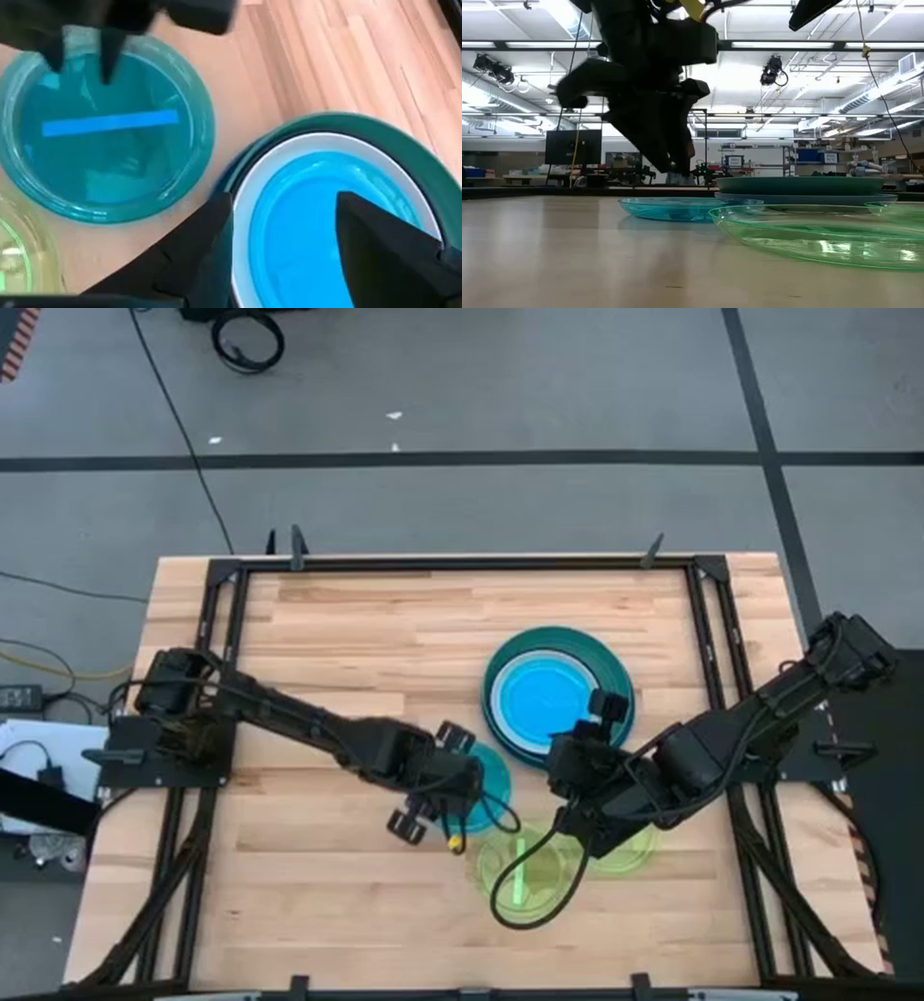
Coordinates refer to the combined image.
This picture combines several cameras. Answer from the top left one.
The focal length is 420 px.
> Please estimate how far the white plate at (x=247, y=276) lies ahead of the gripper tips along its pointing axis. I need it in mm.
Approx. 133mm.
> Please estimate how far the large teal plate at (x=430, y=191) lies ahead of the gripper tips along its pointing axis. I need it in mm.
Approx. 227mm.
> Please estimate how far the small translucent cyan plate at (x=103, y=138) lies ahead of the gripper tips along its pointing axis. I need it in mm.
Approx. 196mm.
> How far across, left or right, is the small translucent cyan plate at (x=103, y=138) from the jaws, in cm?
Left: 12.0cm.
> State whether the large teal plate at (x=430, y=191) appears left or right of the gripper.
Right.
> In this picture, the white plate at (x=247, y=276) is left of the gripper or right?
Left.
